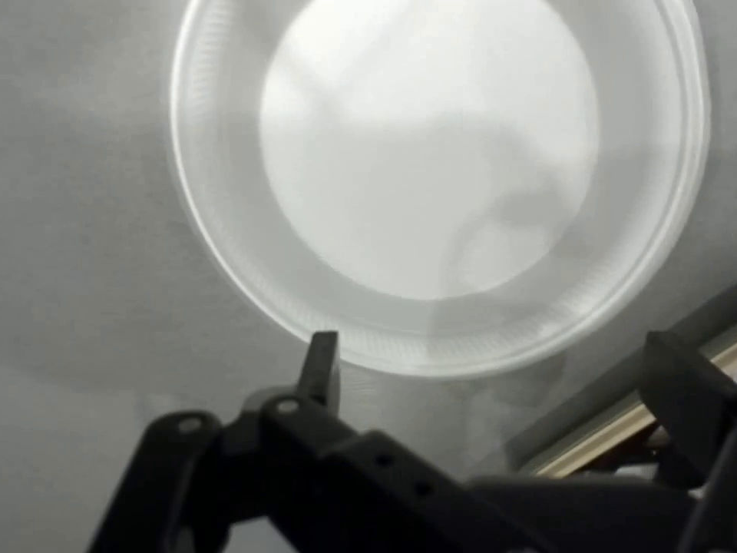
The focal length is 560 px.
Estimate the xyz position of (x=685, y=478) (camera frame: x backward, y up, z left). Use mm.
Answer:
(-284, -103, -162)

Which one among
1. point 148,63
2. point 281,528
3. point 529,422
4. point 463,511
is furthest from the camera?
point 529,422

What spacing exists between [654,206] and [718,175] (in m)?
0.03

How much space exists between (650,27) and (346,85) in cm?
12.7

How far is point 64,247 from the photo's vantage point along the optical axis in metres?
0.32

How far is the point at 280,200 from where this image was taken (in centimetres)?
28.0

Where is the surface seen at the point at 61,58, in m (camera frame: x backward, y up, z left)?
(-0.271, 0.103, 0.145)

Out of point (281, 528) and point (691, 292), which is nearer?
point (281, 528)

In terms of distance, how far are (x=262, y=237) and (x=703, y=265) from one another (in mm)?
214

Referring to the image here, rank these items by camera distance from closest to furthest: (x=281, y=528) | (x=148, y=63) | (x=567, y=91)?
(x=281, y=528)
(x=567, y=91)
(x=148, y=63)

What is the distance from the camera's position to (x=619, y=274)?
26.0 cm

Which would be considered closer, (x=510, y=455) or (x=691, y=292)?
(x=691, y=292)

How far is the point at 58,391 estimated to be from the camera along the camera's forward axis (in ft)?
1.23

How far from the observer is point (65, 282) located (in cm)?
33.3

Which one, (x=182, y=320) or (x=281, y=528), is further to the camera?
(x=182, y=320)

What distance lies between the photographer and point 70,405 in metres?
0.38

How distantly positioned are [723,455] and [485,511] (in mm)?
45

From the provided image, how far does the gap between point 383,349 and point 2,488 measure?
1.125 ft

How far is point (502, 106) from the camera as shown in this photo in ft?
0.81

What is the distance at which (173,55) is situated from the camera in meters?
0.25

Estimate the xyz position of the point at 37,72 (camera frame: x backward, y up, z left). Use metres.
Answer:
(-0.276, 0.098, 0.160)

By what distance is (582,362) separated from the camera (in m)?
0.30
